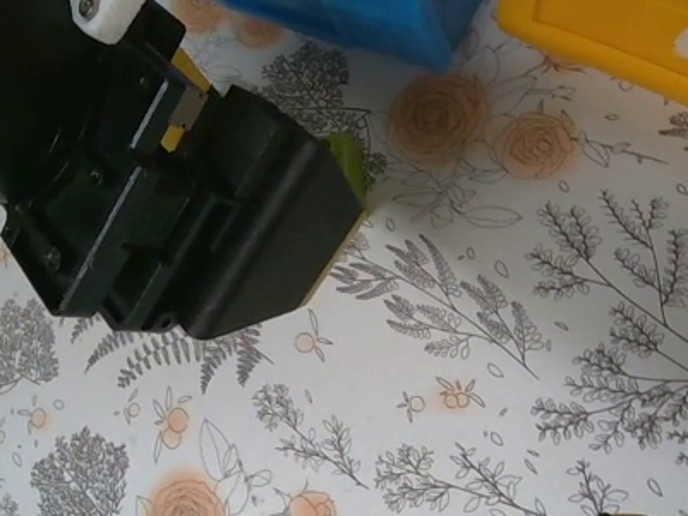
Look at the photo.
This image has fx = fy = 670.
the spot at (551, 268) or the yellow bin at (685, 48) nearer to camera the yellow bin at (685, 48)
Camera distance of the spot at (59, 182) in millimeters? No need to be exact. 151 millimeters
Need to know if the spot at (93, 506) is further from the camera than the spot at (156, 151). (yes/no) yes
